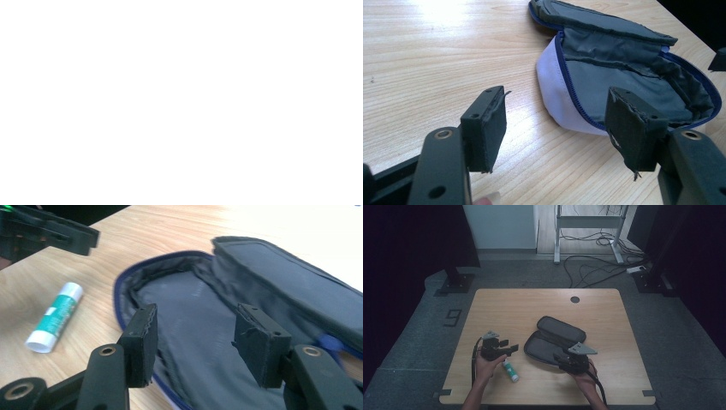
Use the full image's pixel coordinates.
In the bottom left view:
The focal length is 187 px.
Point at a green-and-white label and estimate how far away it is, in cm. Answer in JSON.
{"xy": [56, 315], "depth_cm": 22.0}
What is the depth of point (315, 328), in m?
0.143
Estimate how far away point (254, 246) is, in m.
0.261
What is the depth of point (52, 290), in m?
0.292
